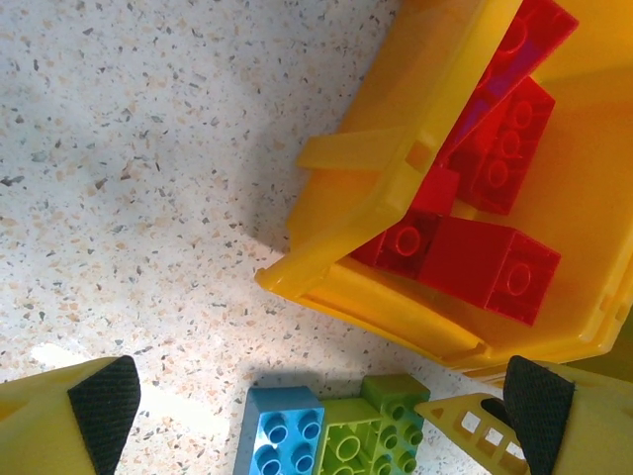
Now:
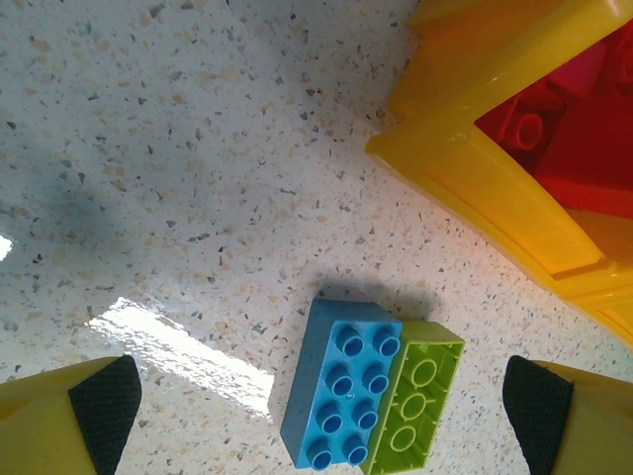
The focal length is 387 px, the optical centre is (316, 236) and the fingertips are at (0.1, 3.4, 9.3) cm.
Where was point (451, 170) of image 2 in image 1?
[329, 292]
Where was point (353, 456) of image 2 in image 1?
out of view
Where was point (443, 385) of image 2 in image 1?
[369, 457]
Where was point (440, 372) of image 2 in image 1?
[367, 445]
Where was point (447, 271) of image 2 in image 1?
[372, 352]
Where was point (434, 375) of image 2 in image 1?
[359, 449]
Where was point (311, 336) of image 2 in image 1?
[248, 421]
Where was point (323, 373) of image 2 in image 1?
[254, 457]
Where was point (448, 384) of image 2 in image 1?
[372, 456]
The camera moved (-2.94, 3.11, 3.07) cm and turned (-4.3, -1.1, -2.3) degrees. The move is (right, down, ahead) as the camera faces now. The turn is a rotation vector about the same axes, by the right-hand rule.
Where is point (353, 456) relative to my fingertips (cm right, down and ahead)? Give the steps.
Match in image 1: out of view, so can't triangulate
Estimated depth ≈ 15.6 cm
Right of the camera = (x − centre x) × depth / focal length = (353 − 316) × 15.6 / 387 = 1.5 cm
Down from the camera = (y − centre y) × depth / focal length = (456 − 236) × 15.6 / 387 = 8.9 cm
From the fingertips = (right, down, depth) − fingertips = (1.5, 8.9, 15.6) − (0.1, 3.4, 9.3) = (1.4, 5.5, 6.3) cm
If I closed now, would that point be between the fingertips? no
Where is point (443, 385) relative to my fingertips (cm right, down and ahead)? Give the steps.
Match in image 1: (369, 457)
Lens distortion: small
Corrected for the turn = (369, 457) rotated by (4.3, 1.1, 2.3) degrees = (366, 422)
Shift in x = 366 − 443 = -77 px
Pixels from centre = 366 − 316 = 50 px
Depth = (focal length × move right − pixels from centre × move ahead) / shift = (387 × (-2.94) − 50 × 3.07) / (-77) = (-1137.78 − 153.5) / (-77) = -1291.28 / (-77) = 16.8 cm
Right of the camera = (x − centre x) × depth / focal length = (443 − 316) × 16.8 / 387 = 5.5 cm
Down from the camera = (y − centre y) × depth / focal length = (385 − 236) × 16.8 / 387 = 6.5 cm
From the fingertips = (right, down, depth) − fingertips = (5.5, 6.5, 16.8) − (0.1, 3.4, 9.3) = (5.4, 3.1, 7.5) cm
If I closed now, would that point be between the fingertips? no
